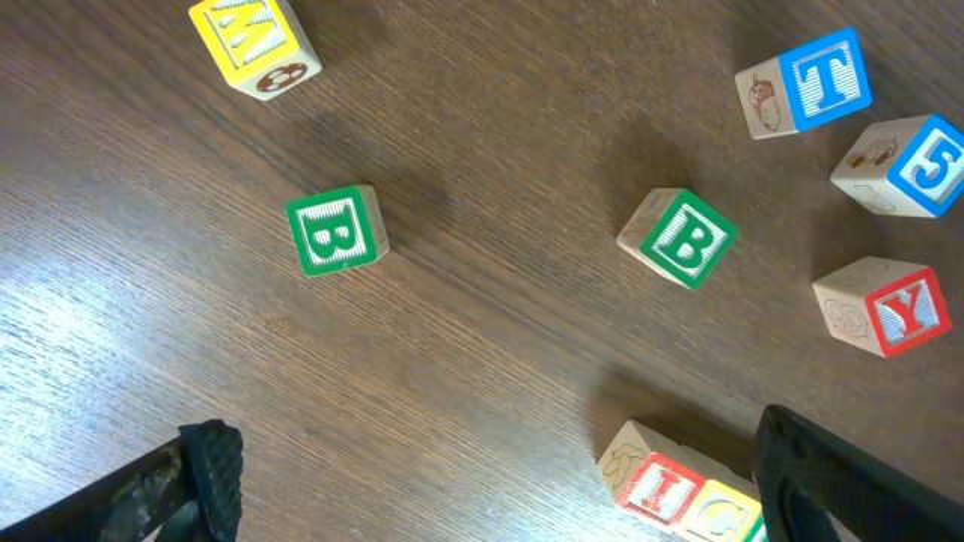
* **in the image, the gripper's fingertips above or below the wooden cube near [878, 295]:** below
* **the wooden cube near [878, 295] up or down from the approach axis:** down
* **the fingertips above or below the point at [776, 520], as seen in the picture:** above
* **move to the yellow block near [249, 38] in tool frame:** left by 83 mm, then up by 71 mm, then forward by 122 mm
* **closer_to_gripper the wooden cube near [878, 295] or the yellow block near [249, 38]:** the yellow block
